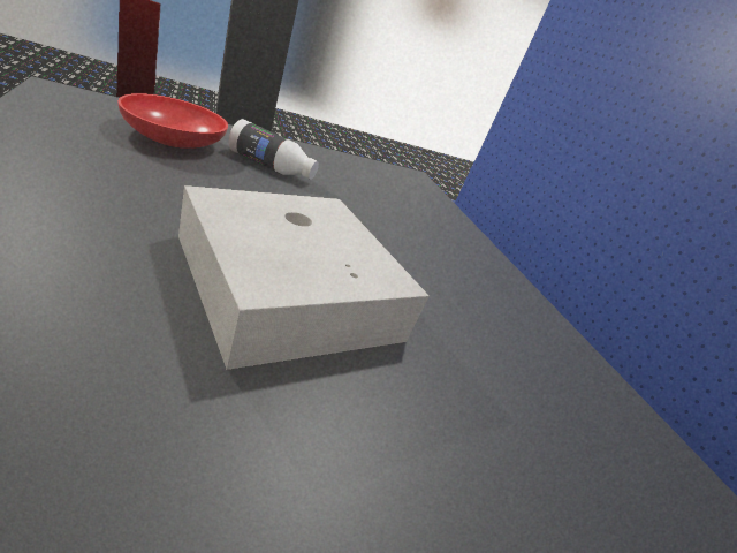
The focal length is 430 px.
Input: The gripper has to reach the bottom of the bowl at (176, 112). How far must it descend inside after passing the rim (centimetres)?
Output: 3.9 centimeters
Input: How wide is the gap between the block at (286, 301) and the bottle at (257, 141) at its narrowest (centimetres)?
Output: 15.9 centimeters
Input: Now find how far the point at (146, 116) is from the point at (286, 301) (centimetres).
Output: 51.5 centimeters
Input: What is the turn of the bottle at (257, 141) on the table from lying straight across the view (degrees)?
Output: 20°
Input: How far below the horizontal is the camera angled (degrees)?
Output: 30°
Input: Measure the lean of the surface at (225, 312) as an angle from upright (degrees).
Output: 0°
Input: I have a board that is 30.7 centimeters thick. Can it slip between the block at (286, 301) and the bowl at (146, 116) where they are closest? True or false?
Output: false
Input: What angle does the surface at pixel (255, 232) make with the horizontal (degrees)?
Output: 0°
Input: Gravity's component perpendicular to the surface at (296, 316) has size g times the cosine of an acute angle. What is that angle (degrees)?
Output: 90°
